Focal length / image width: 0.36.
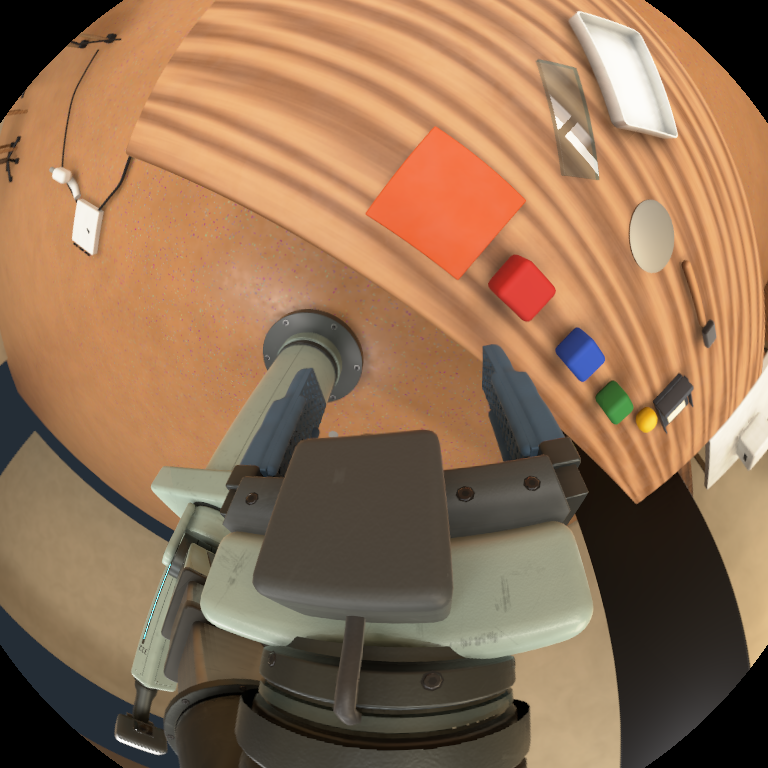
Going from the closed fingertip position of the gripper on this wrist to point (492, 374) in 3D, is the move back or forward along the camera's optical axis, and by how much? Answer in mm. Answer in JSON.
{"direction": "back", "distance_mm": 37}

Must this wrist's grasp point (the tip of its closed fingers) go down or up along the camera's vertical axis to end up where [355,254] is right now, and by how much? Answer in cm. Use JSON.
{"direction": "up", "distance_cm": 14.3}

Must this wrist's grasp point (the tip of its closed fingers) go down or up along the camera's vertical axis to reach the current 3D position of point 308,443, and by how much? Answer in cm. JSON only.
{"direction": "down", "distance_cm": 1.7}

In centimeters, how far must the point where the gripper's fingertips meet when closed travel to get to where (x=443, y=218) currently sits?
21.0

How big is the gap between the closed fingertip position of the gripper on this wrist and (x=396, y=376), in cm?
115.8

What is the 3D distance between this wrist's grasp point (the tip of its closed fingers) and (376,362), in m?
1.12

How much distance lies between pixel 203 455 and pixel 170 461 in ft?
1.86

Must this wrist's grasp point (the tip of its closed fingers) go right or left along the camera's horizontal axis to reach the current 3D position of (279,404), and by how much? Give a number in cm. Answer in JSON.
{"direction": "left", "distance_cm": 5.9}

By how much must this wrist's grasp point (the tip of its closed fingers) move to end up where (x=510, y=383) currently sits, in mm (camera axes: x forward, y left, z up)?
(-47, -45, -4)

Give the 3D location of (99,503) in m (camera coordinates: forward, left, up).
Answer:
(3.233, 5.902, -2.479)

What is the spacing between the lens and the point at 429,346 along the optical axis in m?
1.22

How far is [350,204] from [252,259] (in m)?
0.97

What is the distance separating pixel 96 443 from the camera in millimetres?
2090

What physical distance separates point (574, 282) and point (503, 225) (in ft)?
0.41

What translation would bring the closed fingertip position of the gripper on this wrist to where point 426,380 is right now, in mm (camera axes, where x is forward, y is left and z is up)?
(1160, -193, 13)

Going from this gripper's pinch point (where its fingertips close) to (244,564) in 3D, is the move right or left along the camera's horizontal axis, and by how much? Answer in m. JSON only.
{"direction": "left", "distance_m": 0.044}

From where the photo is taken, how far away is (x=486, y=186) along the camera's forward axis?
234 millimetres

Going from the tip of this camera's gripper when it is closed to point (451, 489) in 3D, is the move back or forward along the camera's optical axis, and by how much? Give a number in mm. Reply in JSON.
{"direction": "back", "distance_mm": 92}

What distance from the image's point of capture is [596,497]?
823 mm

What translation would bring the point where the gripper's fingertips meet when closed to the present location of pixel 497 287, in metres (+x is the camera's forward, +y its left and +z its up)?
(0.110, -0.112, 0.098)
